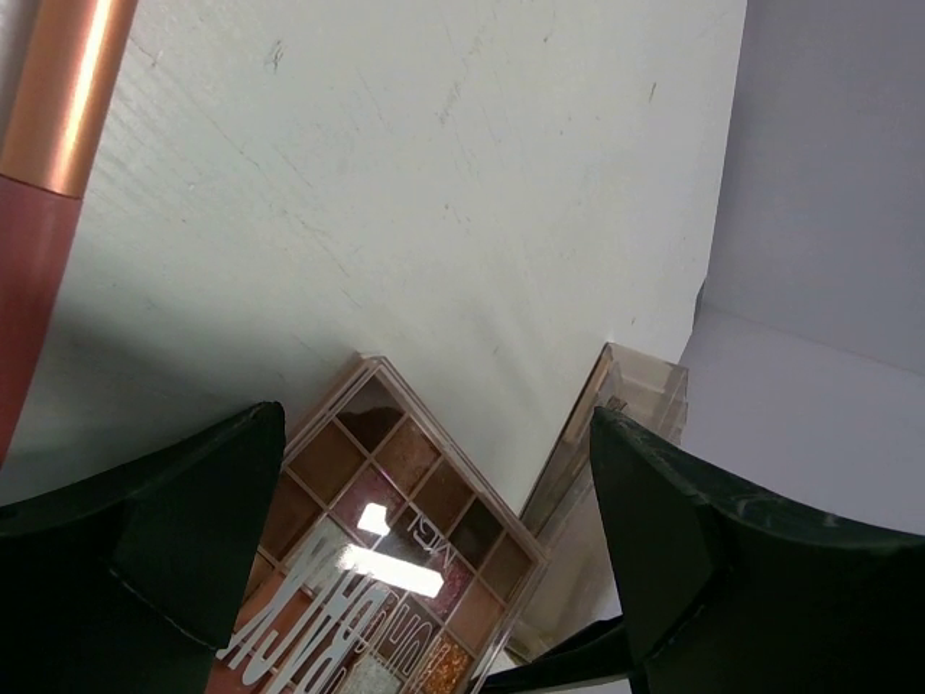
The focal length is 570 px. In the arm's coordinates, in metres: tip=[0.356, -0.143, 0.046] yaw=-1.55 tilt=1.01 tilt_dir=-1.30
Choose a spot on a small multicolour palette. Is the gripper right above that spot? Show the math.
Small multicolour palette: at (393, 570)
Where the gripper would land: (329, 368)
Gap right in the picture ≈ -0.018 m, ignoring height (the point only appears right of the landing spot because of the viewpoint)
Gap up in the picture ≈ -0.053 m
Picture right, in the arm's axes = (cos(yaw), sin(yaw)) = (cos(-1.55), sin(-1.55)) = (0.021, -1.000)
Picture up, in the arm's axes = (-sin(yaw), cos(yaw)) = (1.000, 0.021)
Move = gap right × picture right + gap up × picture up = -0.018 × (0.021, -1.000) + (-0.053) × (1.000, 0.021) = (-0.053, 0.017) m
Target = tip + move = (0.356, -0.143) + (-0.053, 0.017) = (0.303, -0.126) m
Distance to move = √((-0.053)² + 0.017²) = 0.056 m
Lined up (within 0.02 m)? 0.056 ≥ 0.02, so no
